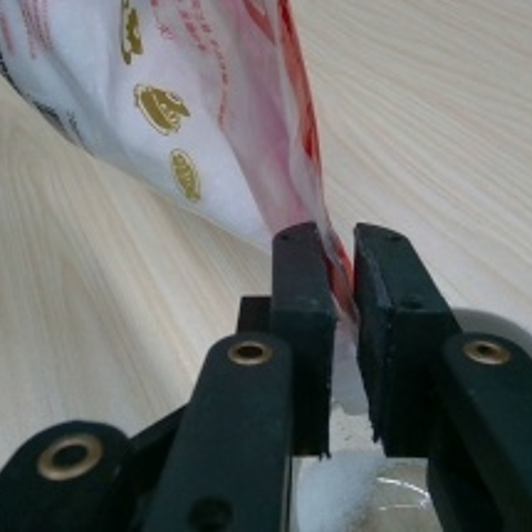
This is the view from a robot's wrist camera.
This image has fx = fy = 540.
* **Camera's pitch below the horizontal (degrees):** 51°
